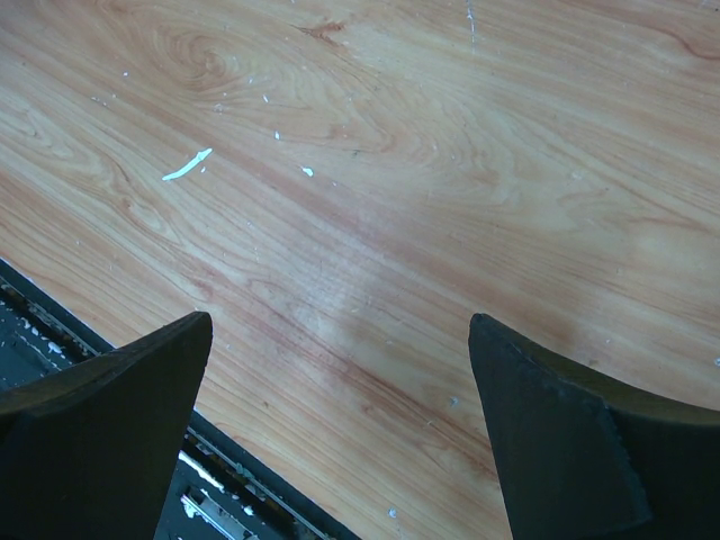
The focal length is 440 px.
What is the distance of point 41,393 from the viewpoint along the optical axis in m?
0.079

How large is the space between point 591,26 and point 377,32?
0.093m

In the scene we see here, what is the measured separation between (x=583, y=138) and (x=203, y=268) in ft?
0.624

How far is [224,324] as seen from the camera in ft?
0.739

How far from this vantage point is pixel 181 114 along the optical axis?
0.786ft

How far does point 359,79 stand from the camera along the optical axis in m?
0.210

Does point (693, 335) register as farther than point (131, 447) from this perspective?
Yes

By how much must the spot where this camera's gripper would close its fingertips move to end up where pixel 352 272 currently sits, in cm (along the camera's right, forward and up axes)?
(0.4, 5.7, 1.7)

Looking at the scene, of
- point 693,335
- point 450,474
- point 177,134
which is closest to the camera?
point 693,335

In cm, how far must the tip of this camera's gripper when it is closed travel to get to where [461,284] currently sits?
6.9

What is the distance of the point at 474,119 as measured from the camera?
193mm

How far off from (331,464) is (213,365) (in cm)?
7.8

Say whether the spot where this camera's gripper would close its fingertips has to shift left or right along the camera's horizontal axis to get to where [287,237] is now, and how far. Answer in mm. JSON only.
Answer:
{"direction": "left", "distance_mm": 28}

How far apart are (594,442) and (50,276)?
29.6cm

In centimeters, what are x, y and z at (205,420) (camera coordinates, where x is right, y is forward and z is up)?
(-7.9, 22.7, -8.0)

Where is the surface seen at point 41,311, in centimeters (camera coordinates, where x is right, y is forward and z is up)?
(-19.7, 27.0, -2.7)

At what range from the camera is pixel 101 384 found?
8.6 cm

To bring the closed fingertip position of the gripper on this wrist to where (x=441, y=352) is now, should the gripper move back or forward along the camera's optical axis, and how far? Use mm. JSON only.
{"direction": "forward", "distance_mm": 44}

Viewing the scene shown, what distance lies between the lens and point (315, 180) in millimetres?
214

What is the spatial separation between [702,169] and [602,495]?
6.06 inches

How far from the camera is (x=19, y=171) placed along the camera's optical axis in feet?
0.898

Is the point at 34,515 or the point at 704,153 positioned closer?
the point at 34,515

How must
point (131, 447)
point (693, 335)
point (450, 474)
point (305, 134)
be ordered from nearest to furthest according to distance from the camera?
point (131, 447) < point (693, 335) < point (450, 474) < point (305, 134)

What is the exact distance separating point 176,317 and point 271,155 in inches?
3.95

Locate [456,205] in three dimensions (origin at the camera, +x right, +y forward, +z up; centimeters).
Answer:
(4.4, 19.4, 2.7)

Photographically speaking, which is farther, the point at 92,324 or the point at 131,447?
the point at 92,324

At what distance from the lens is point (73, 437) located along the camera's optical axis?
0.256 feet
